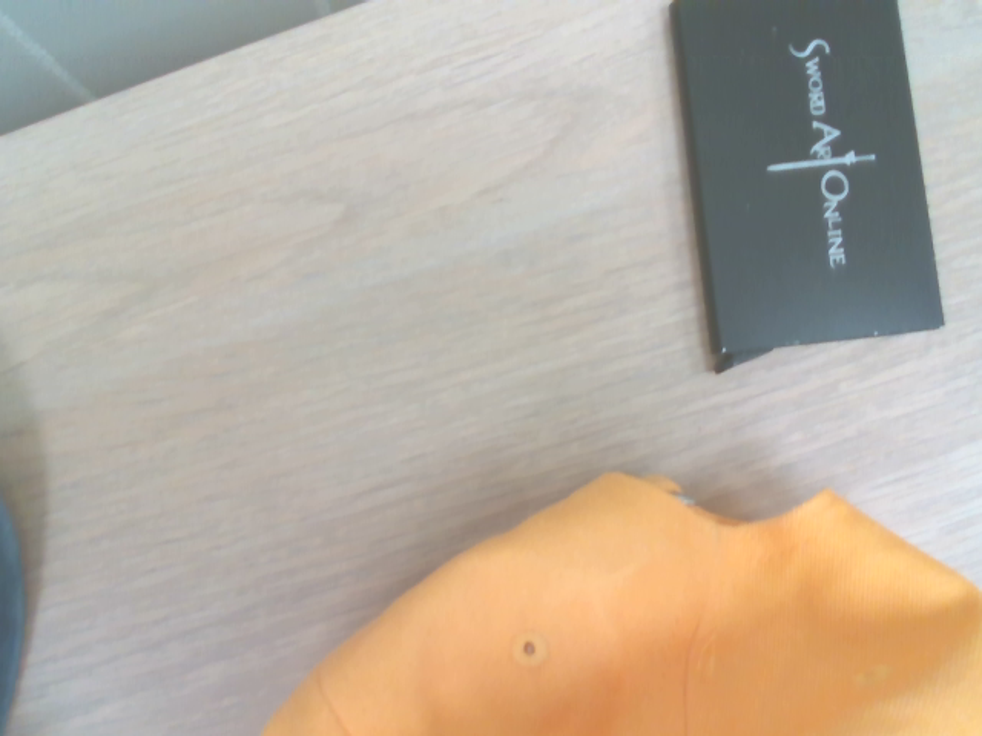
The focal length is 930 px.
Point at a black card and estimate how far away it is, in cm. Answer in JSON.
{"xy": [806, 175], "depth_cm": 23.9}
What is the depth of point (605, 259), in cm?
24.1
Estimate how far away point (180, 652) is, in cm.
23.4
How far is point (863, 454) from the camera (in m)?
0.241
